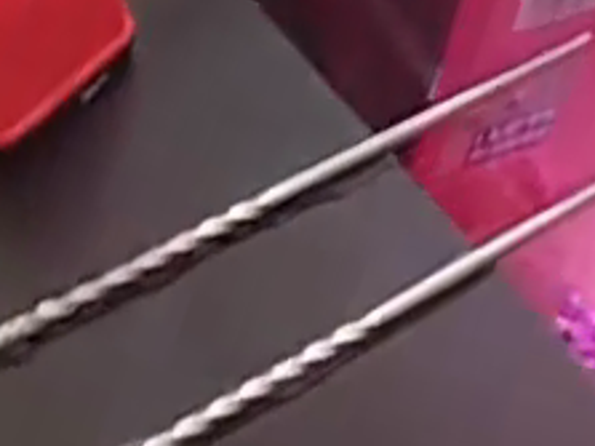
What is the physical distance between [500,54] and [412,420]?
0.31 meters

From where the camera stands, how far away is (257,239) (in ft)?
1.42

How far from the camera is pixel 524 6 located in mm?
669

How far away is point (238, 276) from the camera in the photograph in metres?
0.44

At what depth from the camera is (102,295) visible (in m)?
0.41

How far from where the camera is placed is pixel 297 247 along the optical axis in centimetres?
43.2

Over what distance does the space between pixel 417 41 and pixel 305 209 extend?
0.28 m

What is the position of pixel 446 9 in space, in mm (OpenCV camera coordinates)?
(66, -95, 682)

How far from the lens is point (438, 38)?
0.69 m

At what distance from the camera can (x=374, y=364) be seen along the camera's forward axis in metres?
0.42

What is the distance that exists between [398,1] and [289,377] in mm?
319

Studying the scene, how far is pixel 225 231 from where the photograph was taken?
425mm

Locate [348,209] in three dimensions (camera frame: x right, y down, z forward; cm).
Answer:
(1.4, -0.4, 43.5)

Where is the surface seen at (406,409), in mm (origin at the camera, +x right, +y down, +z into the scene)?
(30, 51, 422)

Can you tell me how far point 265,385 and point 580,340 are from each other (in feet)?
1.73

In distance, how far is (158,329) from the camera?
44.7 cm
